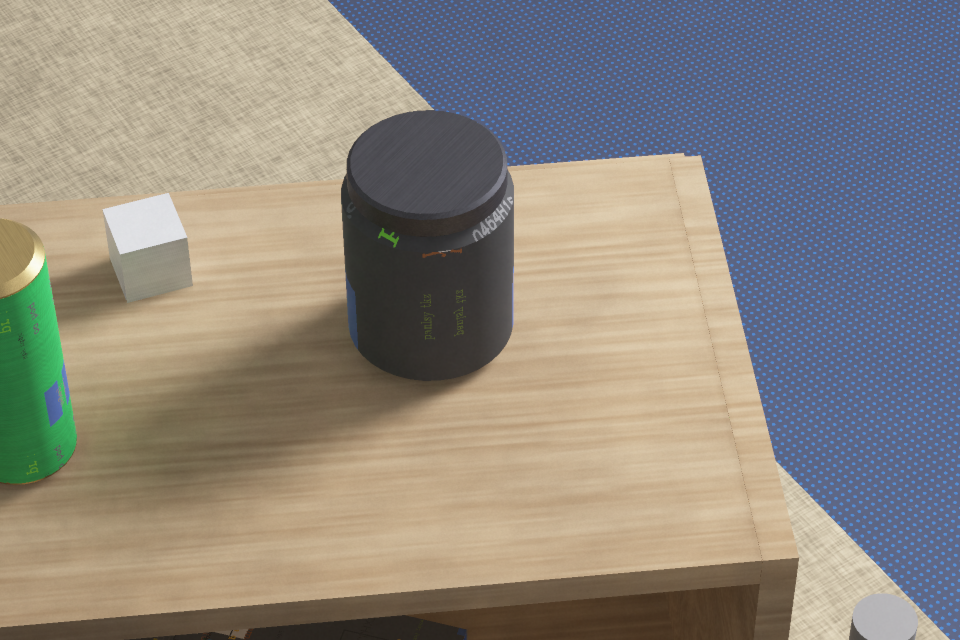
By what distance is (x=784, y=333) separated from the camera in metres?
2.89

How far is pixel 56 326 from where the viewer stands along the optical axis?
1213 mm

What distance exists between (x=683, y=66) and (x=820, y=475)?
666mm

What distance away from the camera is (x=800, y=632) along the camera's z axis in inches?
62.04

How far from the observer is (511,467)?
4.150ft

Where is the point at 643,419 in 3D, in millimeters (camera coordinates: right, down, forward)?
(80, 49, 1286)

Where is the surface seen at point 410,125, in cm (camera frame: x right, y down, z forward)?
(-3.4, -9.4, 126.4)

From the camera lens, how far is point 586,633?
61.20 inches

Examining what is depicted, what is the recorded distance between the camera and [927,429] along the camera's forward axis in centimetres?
278.7

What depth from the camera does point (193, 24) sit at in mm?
1975

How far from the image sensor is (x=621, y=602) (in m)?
1.57

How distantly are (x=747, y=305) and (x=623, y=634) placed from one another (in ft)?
4.57

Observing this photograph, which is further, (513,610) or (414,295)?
(513,610)

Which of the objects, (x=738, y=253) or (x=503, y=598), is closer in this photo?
(x=503, y=598)

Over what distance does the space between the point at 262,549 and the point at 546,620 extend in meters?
0.37

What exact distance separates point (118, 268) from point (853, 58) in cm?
199.7
